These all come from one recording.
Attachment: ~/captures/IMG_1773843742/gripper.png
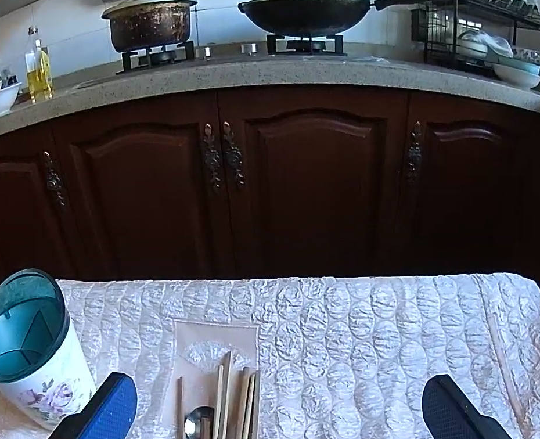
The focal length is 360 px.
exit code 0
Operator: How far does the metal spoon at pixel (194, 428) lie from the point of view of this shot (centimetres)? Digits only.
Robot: 30.1
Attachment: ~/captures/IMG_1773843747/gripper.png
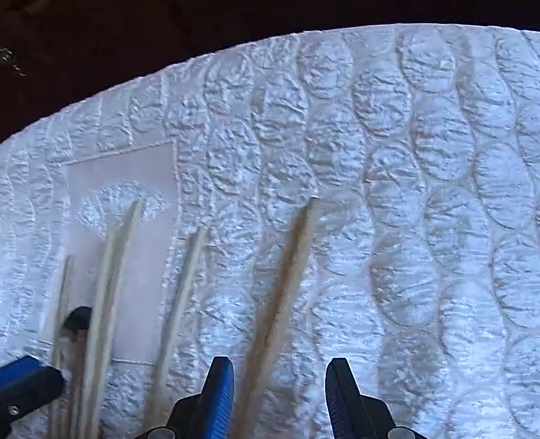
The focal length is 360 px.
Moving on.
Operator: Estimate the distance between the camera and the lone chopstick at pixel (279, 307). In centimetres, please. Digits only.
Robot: 15.7
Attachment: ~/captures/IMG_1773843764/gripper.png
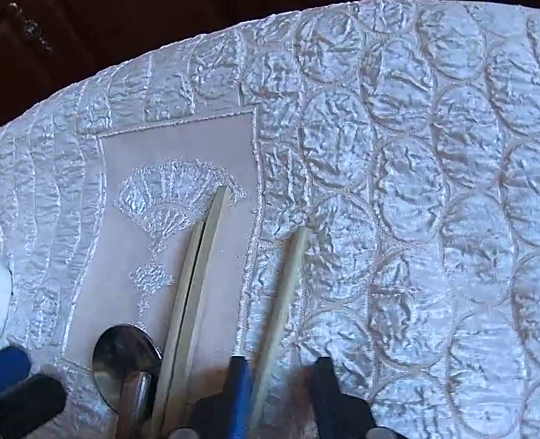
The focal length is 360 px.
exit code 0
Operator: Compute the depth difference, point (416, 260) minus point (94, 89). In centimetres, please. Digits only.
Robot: -7.1
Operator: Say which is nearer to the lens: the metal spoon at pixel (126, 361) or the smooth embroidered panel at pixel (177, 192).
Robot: metal spoon
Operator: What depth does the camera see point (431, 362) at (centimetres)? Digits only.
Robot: 10.4
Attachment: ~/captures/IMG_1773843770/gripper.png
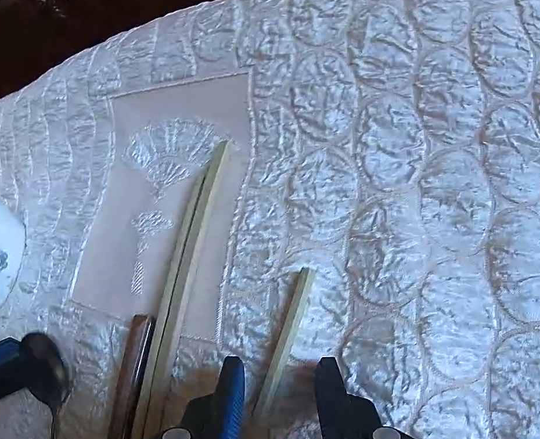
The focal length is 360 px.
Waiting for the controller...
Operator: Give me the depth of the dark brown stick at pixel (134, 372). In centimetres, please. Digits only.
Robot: 13.8
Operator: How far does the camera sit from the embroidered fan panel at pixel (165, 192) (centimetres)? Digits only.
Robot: 17.8
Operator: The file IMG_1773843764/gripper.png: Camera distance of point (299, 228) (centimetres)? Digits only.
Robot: 14.5
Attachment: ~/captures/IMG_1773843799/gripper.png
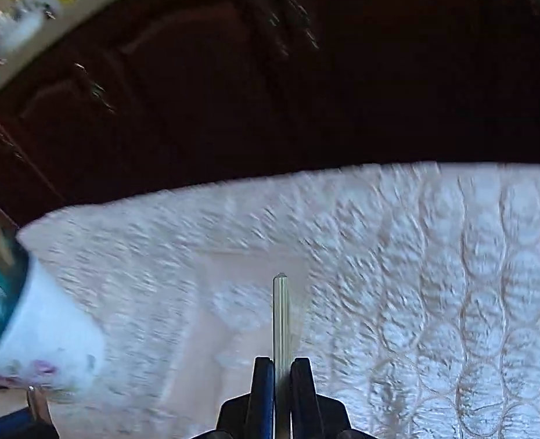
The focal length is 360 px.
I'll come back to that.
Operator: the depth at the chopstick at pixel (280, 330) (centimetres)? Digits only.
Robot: 12.1
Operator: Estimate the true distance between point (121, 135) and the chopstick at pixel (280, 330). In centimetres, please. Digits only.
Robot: 76.3
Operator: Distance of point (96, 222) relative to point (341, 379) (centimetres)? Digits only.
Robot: 27.9
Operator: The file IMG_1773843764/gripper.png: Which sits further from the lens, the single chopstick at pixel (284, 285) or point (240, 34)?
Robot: point (240, 34)
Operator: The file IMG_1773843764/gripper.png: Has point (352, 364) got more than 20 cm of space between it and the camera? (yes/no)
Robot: no
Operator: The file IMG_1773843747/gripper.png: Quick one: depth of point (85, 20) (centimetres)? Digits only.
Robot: 54.4
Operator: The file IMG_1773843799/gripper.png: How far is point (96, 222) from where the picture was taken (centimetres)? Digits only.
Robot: 33.8
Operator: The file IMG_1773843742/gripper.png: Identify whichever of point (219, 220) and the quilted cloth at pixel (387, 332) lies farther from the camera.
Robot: point (219, 220)
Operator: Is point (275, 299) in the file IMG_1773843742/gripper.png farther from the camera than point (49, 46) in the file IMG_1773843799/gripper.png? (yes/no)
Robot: no
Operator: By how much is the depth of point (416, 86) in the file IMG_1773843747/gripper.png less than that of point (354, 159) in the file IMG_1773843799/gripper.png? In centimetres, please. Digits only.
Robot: 52.8
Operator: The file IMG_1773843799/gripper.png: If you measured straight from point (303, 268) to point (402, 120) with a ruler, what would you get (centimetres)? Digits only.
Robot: 48.7
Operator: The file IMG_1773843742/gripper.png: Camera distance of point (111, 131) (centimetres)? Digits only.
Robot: 70.9
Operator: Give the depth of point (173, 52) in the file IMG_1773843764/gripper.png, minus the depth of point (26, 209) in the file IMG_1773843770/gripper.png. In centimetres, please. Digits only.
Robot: -6.0
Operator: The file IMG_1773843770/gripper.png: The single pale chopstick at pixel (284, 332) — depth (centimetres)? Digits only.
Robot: 12.7
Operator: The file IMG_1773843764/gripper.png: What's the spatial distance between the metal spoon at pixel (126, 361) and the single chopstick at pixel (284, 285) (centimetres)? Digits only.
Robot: 7.4
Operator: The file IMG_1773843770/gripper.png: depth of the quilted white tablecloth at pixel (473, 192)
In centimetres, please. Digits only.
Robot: 12.5
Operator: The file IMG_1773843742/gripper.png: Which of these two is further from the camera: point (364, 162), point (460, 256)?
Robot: point (460, 256)
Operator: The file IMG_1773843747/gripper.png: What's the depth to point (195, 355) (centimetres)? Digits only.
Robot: 15.6
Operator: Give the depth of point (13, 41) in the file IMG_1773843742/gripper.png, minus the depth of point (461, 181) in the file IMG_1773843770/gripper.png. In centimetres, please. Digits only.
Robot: 87.6
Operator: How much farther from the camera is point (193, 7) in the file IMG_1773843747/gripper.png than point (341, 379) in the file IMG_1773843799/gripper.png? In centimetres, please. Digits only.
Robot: 35.1
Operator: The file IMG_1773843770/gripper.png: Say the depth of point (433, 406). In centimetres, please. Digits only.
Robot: 9.7
